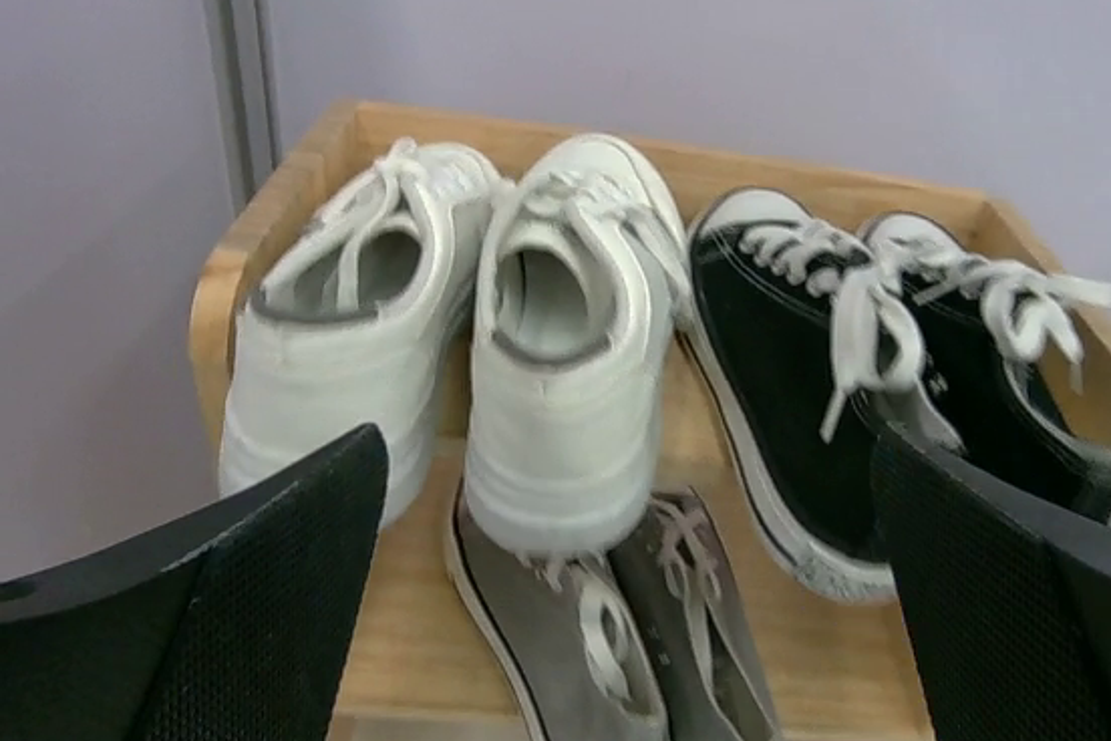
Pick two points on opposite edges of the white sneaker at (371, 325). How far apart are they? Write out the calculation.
Actual size ≈ 6.2 cm
Opposite edges: (250, 299), (447, 342)
Apparent size = sqrt((447 - 250)^2 + (342 - 299)^2) = 202 px
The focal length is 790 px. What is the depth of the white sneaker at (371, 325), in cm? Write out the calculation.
Distance = focal length * actual size / apparent size = 790 * 6.2 / 202 = 24.2 cm
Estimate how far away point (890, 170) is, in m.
0.58
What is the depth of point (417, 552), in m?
0.52
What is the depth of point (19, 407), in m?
0.44
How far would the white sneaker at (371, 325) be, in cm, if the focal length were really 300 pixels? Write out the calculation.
Distance = focal length * actual size / apparent size = 300 * 6.2 / 202 = 9.2 cm
